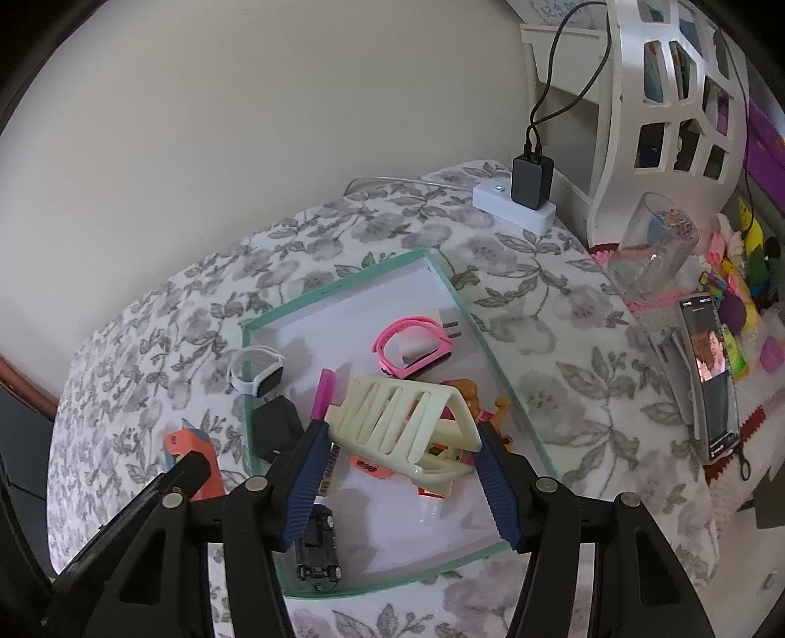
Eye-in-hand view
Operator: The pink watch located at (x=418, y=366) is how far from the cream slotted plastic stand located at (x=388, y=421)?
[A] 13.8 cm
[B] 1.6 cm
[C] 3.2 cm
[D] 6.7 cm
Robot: A
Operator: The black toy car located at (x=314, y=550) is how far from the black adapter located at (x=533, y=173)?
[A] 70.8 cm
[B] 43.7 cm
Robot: B
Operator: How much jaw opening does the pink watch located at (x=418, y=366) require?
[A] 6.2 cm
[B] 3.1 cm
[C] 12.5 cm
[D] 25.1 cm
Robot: A
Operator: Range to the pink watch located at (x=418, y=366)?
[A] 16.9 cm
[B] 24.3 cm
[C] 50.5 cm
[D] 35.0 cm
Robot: B
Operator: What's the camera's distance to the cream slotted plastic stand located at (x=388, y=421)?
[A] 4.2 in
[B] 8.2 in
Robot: A
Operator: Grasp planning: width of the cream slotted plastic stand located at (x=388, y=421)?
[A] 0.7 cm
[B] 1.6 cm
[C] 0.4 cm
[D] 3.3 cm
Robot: D
